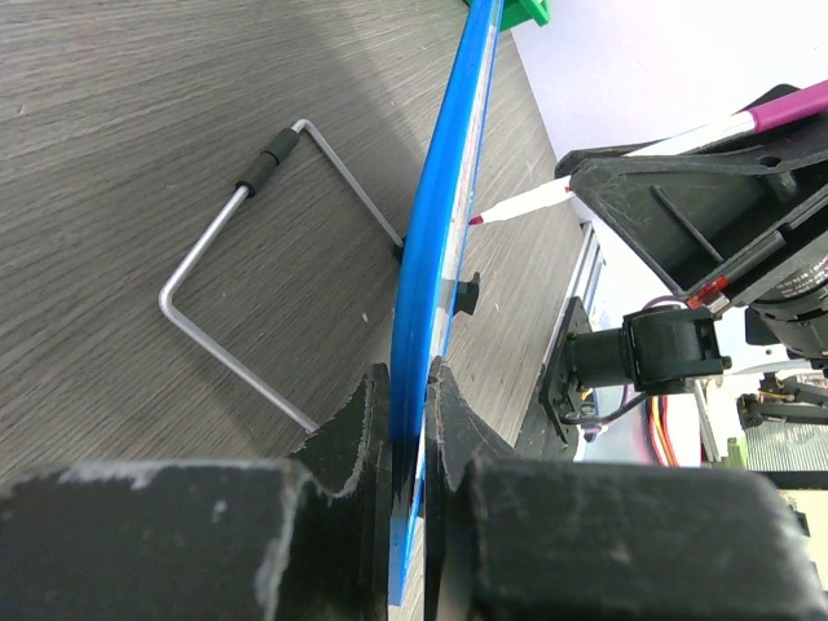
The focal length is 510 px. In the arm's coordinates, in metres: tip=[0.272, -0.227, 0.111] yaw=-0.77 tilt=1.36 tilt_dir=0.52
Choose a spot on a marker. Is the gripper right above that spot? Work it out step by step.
Marker: pixel (806, 102)
Spot straight below the gripper: (211, 408)
Gap right in the image ≈ 0.124 m
Gap up in the image ≈ 0.125 m
Image right, in the arm's axes = (cos(yaw), sin(yaw)) = (cos(-0.77), sin(-0.77)) = (0.718, -0.696)
Image up, in the arm's axes = (-sin(yaw), cos(yaw)) = (0.696, 0.718)
Move = gap right × image right + gap up × image up = 0.124 × (0.718, -0.696) + 0.125 × (0.696, 0.718) = (0.176, 0.003) m
Target = tip + move = (0.272, -0.227) + (0.176, 0.003) = (0.448, -0.224) m
Distance to move = √(0.176² + 0.003²) = 0.176 m
Lined up (within 0.02 m)? 0.176 ≥ 0.02, so no
